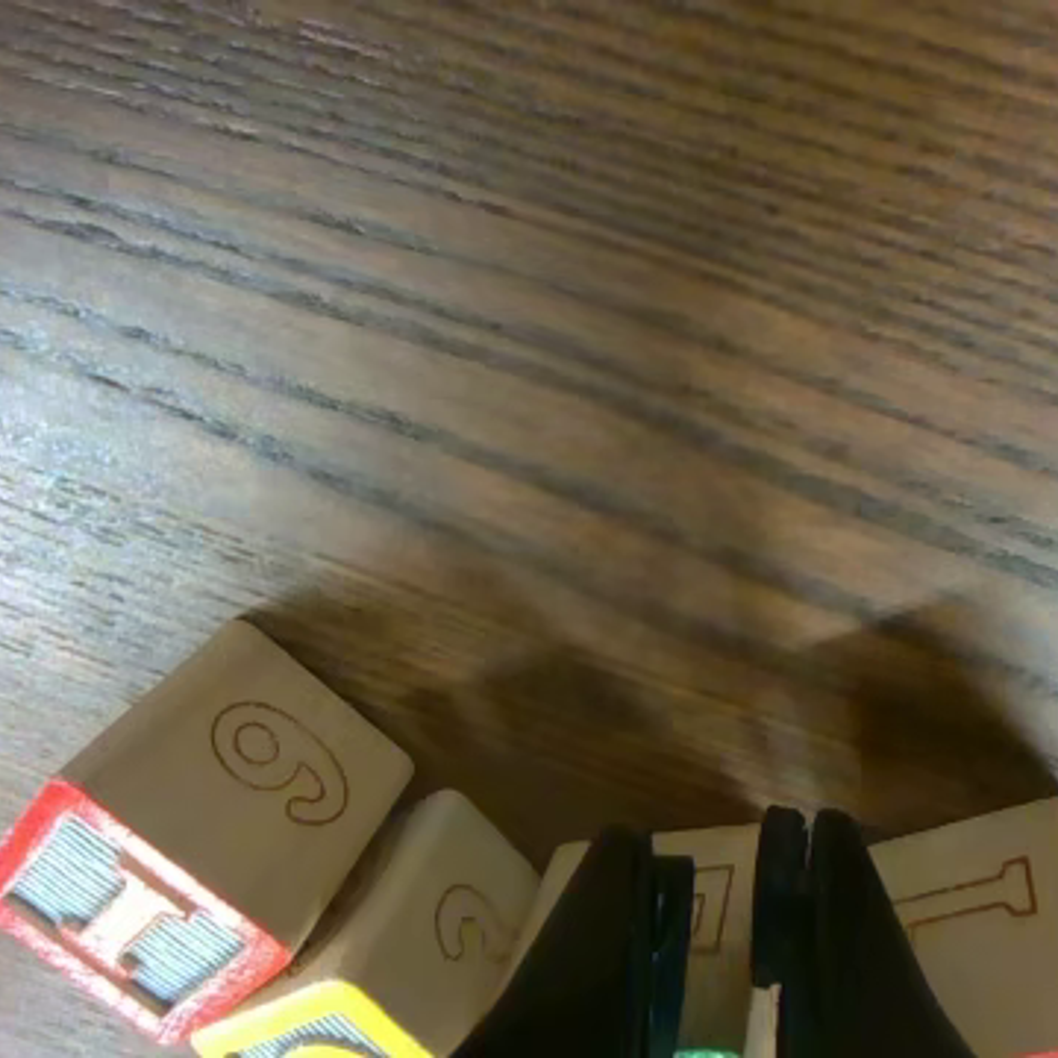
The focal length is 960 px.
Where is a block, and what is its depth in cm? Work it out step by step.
Pixel: (166, 868)
Opposite edges: (88, 747), (309, 927)
Size in the image = sqrt((309 - 88)^2 + (927 - 747)^2) = 285 px
Physical size ≈ 3.0 cm
Depth = focal length * physical size / size in the image = 960 * 3.0 / 285 = 10.1 cm
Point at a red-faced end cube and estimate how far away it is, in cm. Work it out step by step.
Pixel: (74, 886)
Opposite edges: (8, 834), (234, 1007)
Size in the image = sqrt((234 - 8)^2 + (1007 - 834)^2) = 285 px
Physical size ≈ 3.0 cm
Depth = focal length * physical size / size in the image = 960 * 3.0 / 285 = 10.1 cm
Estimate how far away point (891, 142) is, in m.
0.08
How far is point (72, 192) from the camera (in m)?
0.10
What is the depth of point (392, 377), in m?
0.10
